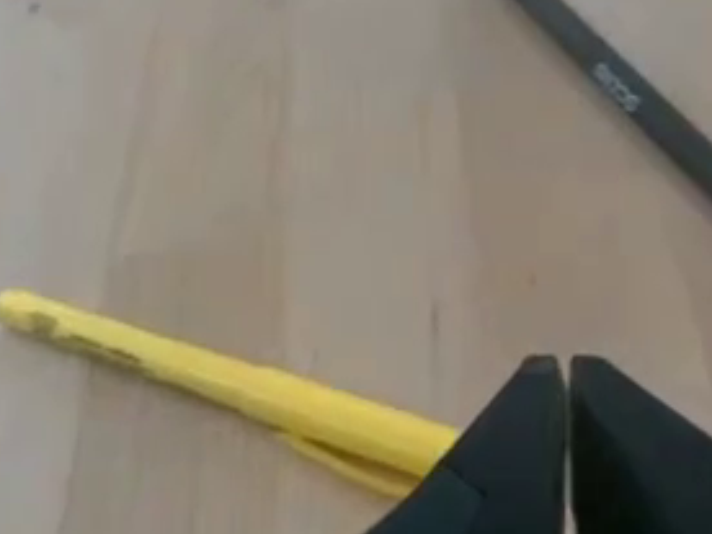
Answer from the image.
I'd like the distance from the camera to the point at (251,323). 20.3cm
distance from camera to the point at (455,524)? 6.3cm
From where the camera stands, is the point at (599,328) or the point at (158,107) closer? the point at (599,328)
Give me the depth of the point at (380,401). 18.3cm
How far away from the viewer does the point at (530,42) sit? 23.8cm
